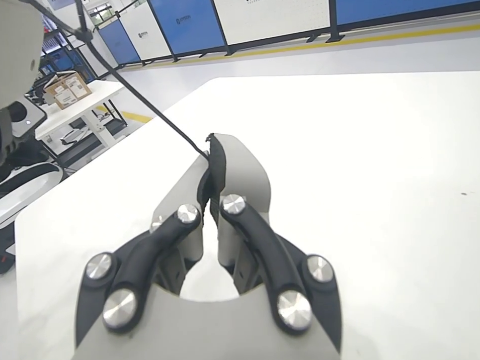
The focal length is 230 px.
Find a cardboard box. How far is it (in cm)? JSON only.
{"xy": [67, 87], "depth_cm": 154.2}
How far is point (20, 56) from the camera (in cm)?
10.1
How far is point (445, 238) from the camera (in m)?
0.18
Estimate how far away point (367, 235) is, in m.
0.20
